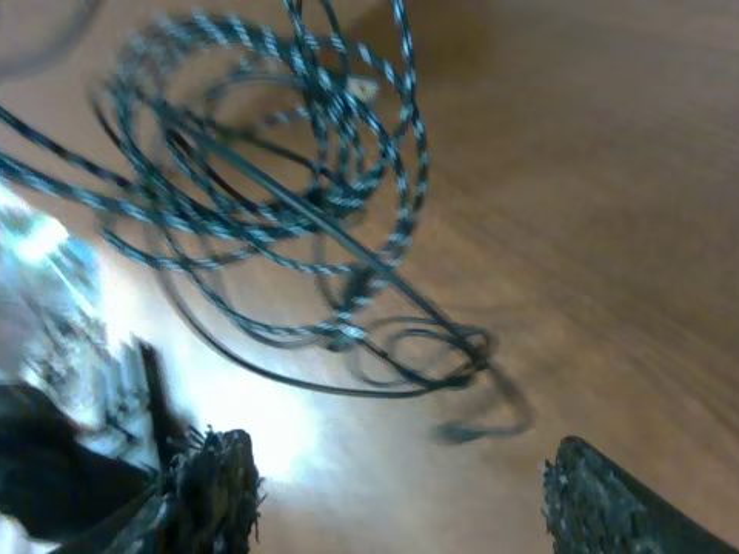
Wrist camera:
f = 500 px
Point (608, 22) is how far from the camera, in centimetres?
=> about 49 cm
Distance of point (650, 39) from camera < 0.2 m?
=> no
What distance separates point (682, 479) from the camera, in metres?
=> about 0.25 m
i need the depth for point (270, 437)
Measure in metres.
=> about 0.41 m
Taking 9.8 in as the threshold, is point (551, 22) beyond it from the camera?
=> yes
